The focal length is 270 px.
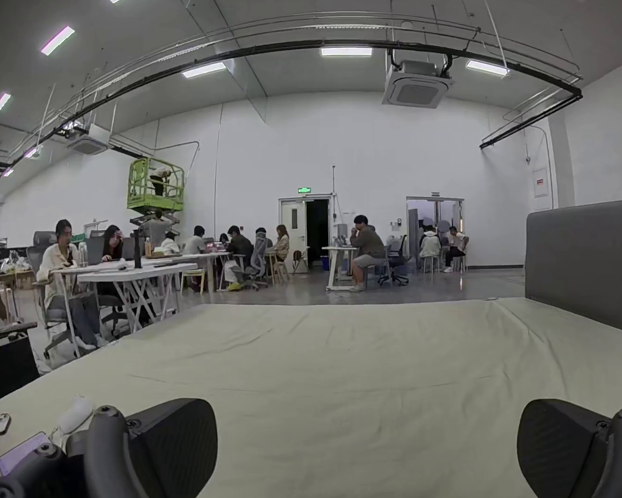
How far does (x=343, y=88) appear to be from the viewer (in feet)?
22.612

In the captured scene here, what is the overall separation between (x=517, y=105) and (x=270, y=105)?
760.3cm

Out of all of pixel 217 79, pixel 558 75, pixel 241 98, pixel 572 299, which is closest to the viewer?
pixel 572 299

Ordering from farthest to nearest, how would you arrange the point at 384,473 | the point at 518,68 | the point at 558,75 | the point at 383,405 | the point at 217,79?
the point at 217,79 → the point at 558,75 → the point at 518,68 → the point at 383,405 → the point at 384,473

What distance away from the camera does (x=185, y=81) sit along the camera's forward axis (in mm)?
6081

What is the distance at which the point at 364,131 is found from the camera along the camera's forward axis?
701.7cm

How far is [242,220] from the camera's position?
7512mm

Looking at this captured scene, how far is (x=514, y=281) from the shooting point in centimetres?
454.0

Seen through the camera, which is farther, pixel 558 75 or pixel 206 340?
pixel 558 75

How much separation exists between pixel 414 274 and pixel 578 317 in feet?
19.112

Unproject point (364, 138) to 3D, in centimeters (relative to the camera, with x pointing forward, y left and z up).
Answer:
(702.2, -137.9, 311.0)

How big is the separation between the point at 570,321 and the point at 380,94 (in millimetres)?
7941

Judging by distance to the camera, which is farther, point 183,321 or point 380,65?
point 380,65

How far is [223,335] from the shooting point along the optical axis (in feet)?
3.172

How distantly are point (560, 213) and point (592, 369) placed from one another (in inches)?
34.61

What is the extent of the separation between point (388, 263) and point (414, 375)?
4011 mm

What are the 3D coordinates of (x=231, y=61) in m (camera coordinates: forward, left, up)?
(4.904, 1.936, 4.067)

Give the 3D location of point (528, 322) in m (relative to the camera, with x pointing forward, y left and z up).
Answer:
(0.797, -0.858, -0.289)

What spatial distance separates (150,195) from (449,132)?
8254 mm

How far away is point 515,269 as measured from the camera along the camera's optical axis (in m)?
6.369

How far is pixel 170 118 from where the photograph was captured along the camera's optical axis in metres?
7.817

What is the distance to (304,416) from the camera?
46.1cm
